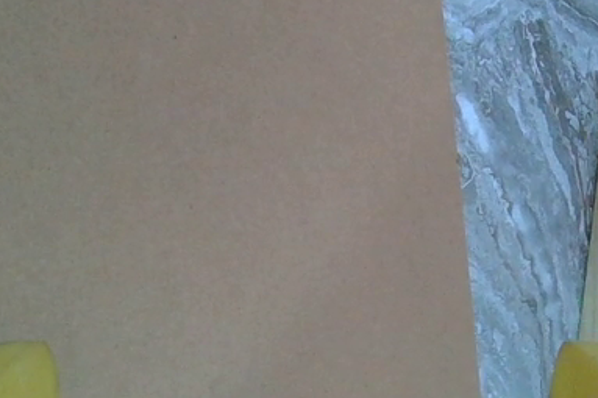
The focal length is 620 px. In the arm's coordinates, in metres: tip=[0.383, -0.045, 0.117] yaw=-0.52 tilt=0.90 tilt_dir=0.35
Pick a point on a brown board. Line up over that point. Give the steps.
Brown board: pixel (122, 114)
Where the gripper would land: (76, 328)
Offset right in the picture ~ 0.009 m
Offset up in the picture ~ 0.063 m
Picture right, in the arm's axes = (cos(yaw), sin(yaw)) = (cos(-0.52), sin(-0.52)) = (0.868, -0.497)
Picture up, in the arm's axes = (-sin(yaw), cos(yaw)) = (0.497, 0.868)
Move = offset right * picture right + offset up * picture up = 0.009 * (0.868, -0.497) + 0.063 * (0.497, 0.868) = (0.039, 0.050) m
Target = tip + move = (0.383, -0.045) + (0.039, 0.050) = (0.422, 0.005) m
Distance to move = sqrt(0.039**2 + 0.050**2) = 0.063 m
Lined up before the move (within 0.02 m)? 0.063 >= 0.02, so no
